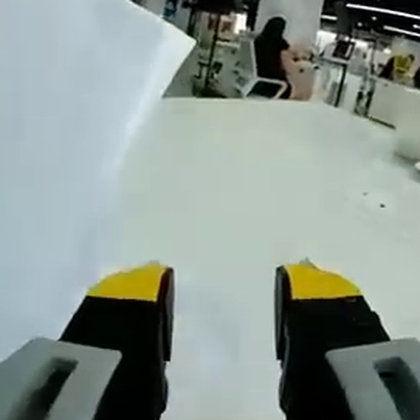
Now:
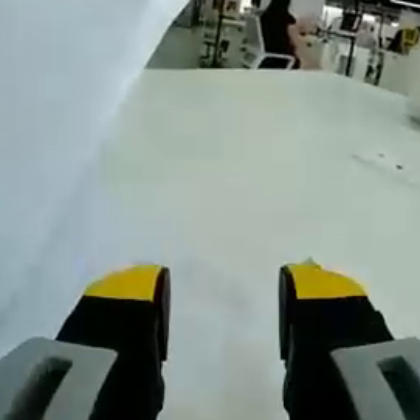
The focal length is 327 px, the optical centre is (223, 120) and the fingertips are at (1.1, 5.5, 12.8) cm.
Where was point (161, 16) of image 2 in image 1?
[168, 63]
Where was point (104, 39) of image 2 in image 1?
[112, 80]
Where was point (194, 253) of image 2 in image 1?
[195, 282]
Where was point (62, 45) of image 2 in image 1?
[77, 86]
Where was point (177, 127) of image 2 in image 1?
[178, 161]
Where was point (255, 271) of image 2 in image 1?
[249, 298]
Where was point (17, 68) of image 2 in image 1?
[32, 105]
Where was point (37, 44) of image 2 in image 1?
[52, 82]
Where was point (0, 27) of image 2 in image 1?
[15, 60]
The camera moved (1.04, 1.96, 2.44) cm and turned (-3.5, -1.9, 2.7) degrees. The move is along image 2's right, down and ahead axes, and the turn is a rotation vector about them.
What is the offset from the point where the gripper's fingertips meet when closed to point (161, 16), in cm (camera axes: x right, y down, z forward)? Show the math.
Match in image 1: (168, 63)
Lens distortion: too large to triangulate
Estimated depth ~ 25.1 cm
Right of the camera ~ -4.9 cm
Down from the camera ~ -8.4 cm
Offset = (right, down, depth) - fingertips = (-4.9, -8.4, 25.1) - (1.1, 5.5, 12.8) = (-6.0, -13.9, 12.3) cm
Would the fingertips close on that exact spot? no
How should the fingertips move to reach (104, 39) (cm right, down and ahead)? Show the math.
Match in image 1: (112, 80)
Lens distortion: too large to triangulate
Estimated depth ~ 23.5 cm
Right of the camera ~ -9.1 cm
Down from the camera ~ -6.3 cm
Offset = (right, down, depth) - fingertips = (-9.1, -6.3, 23.5) - (1.1, 5.5, 12.8) = (-10.2, -11.8, 10.7) cm
Would the fingertips close on that exact spot? no
